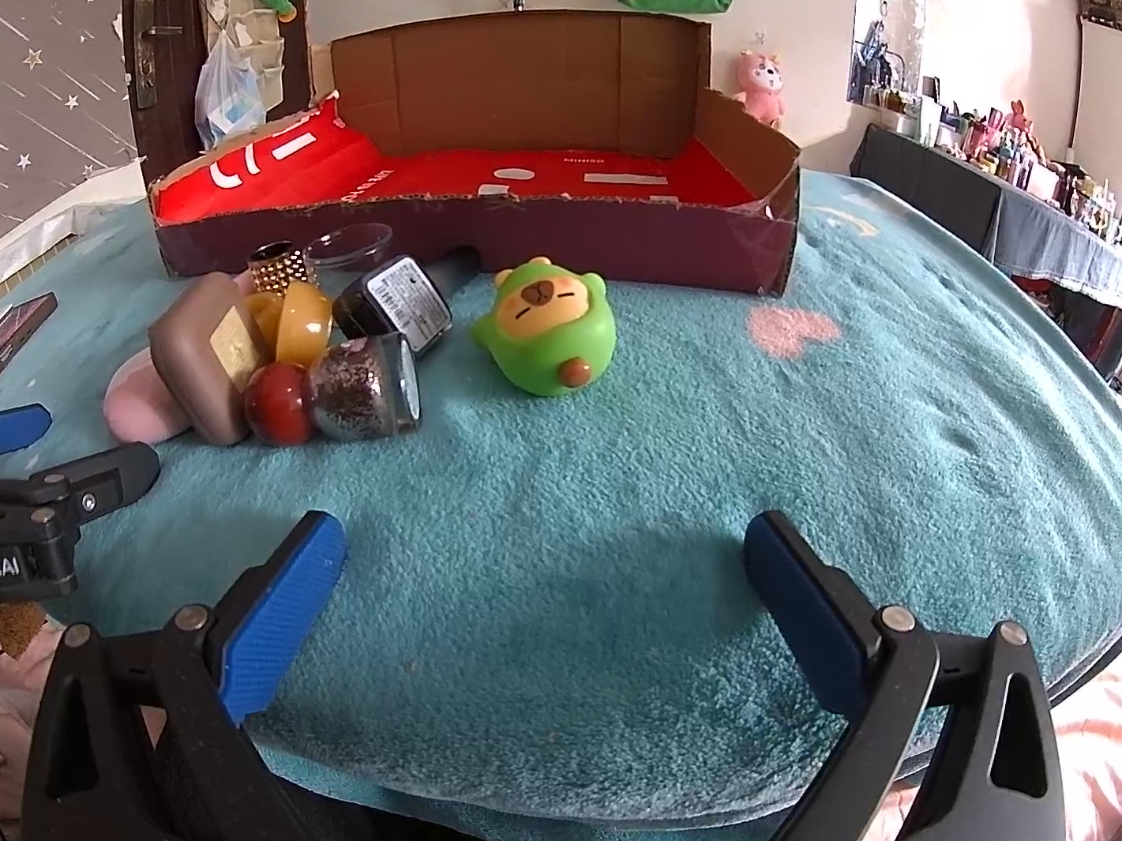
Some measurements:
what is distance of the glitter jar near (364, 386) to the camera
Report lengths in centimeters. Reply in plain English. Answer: The glitter jar near (364, 386) lies at roughly 12.7 centimeters from the camera.
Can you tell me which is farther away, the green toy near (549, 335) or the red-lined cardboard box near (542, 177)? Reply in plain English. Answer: Comparing the green toy near (549, 335) with the red-lined cardboard box near (542, 177), the object at greater depth is the red-lined cardboard box.
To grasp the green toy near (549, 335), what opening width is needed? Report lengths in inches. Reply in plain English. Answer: The true width of the green toy near (549, 335) is 1.6 inches.
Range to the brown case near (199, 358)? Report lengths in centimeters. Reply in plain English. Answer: The z-distance from the camera to the brown case near (199, 358) is 11.6 centimeters.
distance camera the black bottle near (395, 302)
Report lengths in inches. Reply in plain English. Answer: The distance from the camera to the black bottle near (395, 302) is 6.2 inches.
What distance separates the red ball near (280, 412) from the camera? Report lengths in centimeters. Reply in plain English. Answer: From the lens, the red ball near (280, 412) is about 12.6 centimeters away.
